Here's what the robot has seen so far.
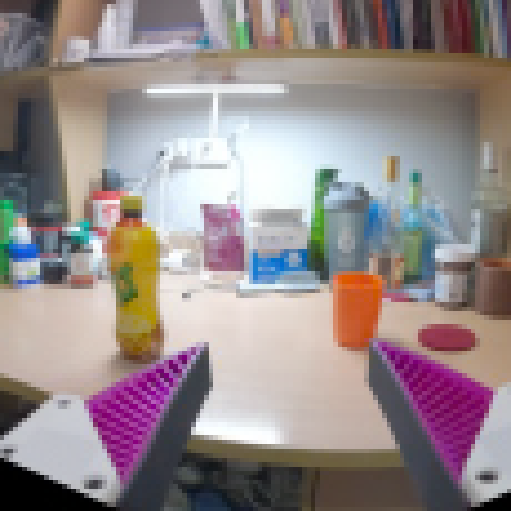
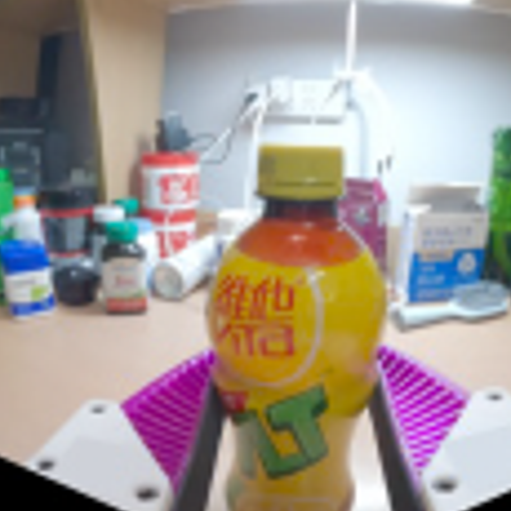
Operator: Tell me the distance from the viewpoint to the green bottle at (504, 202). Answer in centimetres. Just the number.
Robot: 47.4
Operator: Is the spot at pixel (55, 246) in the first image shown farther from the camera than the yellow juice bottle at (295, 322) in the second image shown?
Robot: yes
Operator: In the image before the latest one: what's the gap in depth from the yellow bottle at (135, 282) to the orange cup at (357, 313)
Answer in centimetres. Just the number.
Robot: 7.2
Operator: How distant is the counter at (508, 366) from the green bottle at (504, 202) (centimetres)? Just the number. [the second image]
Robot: 26.1
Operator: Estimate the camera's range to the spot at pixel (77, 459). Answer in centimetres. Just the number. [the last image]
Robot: 7.5
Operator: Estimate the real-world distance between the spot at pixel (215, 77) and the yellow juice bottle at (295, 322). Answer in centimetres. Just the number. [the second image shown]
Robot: 70.3
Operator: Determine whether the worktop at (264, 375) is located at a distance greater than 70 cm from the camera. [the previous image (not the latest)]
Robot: no
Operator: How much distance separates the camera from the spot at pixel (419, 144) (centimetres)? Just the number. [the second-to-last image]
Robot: 94.5
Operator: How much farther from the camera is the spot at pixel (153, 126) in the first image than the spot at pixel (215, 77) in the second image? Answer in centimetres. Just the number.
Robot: 32.7
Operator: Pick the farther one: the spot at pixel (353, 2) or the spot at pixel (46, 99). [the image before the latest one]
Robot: spot at pixel (46, 99)
